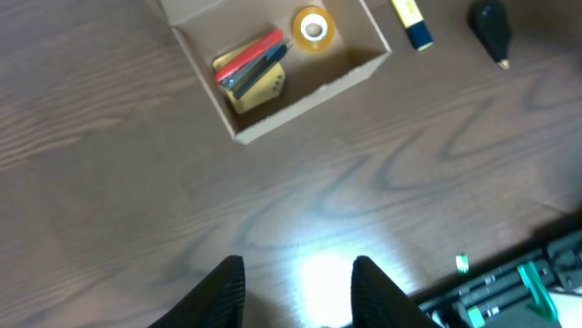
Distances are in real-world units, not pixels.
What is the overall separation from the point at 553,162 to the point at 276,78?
0.404 m

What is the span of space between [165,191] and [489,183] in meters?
0.446

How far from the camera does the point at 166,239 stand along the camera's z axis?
419mm

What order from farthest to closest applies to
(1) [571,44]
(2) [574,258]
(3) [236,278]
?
1. (1) [571,44]
2. (2) [574,258]
3. (3) [236,278]

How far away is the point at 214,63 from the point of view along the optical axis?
40.9 centimetres

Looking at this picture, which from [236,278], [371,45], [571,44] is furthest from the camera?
[571,44]

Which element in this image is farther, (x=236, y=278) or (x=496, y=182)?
(x=496, y=182)

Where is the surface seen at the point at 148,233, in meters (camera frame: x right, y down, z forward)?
(-0.192, 0.093, 0.419)

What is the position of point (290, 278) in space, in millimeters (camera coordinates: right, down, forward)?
(-1, 156, 420)

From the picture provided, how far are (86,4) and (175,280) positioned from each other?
0.395m

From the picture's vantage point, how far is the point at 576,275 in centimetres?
39.5

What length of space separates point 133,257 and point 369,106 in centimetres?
38.0

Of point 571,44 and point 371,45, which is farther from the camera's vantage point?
point 571,44

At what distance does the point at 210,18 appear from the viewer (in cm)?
33.4

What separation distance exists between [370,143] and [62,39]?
1.448 feet

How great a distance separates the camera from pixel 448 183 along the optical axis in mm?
423

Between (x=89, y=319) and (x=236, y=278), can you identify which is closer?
(x=236, y=278)

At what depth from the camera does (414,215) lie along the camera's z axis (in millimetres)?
423

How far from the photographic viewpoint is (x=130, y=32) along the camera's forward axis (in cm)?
42.0

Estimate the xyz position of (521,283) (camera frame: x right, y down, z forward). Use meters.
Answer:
(0.308, 0.160, 0.405)

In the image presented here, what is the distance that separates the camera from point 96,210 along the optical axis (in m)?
0.418

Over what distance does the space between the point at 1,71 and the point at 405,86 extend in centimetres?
54.8

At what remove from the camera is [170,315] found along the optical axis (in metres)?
0.061
